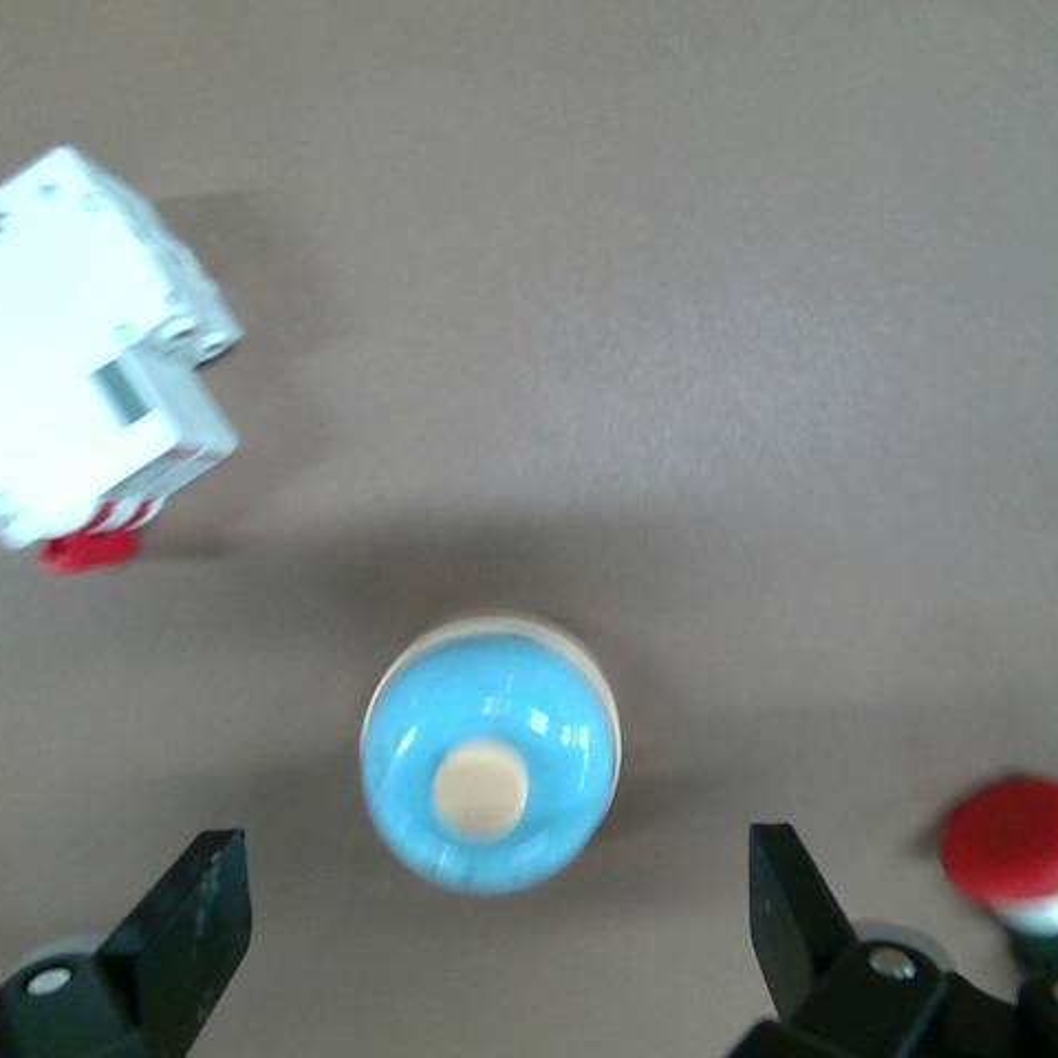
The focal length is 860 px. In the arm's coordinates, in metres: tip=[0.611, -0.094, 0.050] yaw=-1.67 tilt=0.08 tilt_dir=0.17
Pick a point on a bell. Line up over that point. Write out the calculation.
Bell: pixel (488, 757)
Spot straight below the gripper: (504, 805)
Error right in the picture ≈ -0.003 m
Error up in the picture ≈ 0.011 m
Picture right, in the arm's axes = (cos(yaw), sin(yaw)) = (cos(-1.67), sin(-1.67)) = (-0.099, -0.995)
Picture up, in the arm's axes = (-sin(yaw), cos(yaw)) = (0.995, -0.099)
Move = error right · picture right + error up · picture up = -0.003 · (-0.099, -0.995) + 0.011 · (0.995, -0.099) = (0.011, 0.002) m
Goal = tip + move = (0.611, -0.094) + (0.011, 0.002) = (0.622, -0.092) m
Length of the move = √(0.011² + 0.002²) = 0.011 m
Lined up already (within 0.02 m)? 0.011 < 0.02, so yes
